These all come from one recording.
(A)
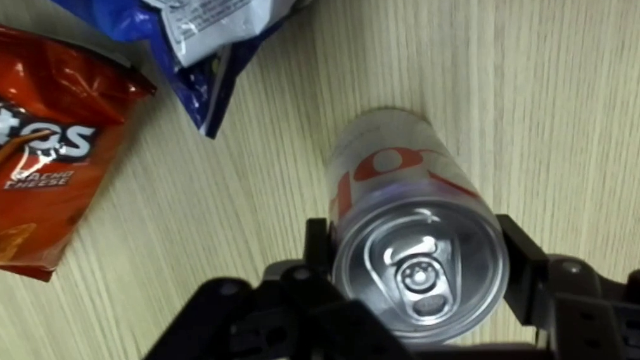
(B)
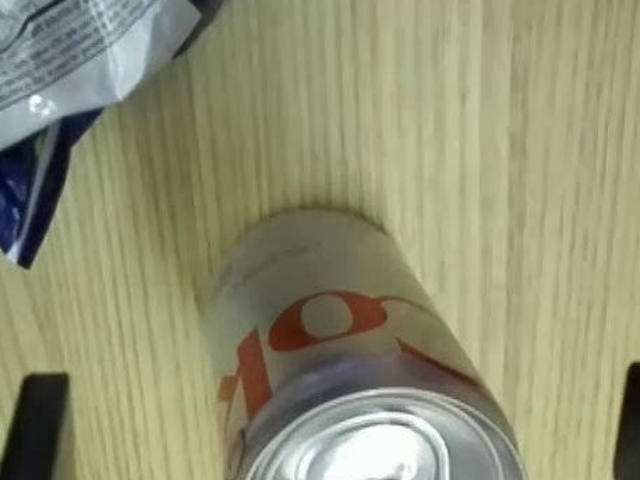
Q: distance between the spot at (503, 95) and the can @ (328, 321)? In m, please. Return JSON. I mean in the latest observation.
{"value_m": 0.099}
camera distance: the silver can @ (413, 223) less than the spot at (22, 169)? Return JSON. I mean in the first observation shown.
{"value": true}
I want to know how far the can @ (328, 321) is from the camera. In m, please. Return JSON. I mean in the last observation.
{"value_m": 0.208}
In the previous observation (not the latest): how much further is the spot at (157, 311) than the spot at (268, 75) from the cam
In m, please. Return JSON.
{"value_m": 0.057}
